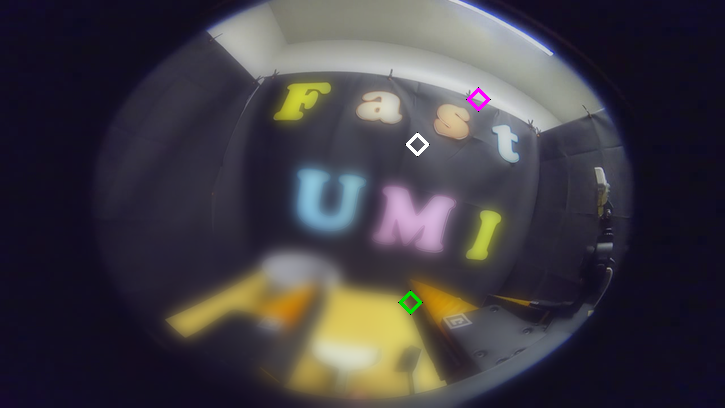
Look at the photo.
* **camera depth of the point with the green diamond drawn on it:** 11.4 centimetres.
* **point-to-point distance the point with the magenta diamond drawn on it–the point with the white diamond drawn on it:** 37.8 centimetres.
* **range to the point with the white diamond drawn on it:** 52.9 centimetres.
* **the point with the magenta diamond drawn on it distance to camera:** 47.4 centimetres.
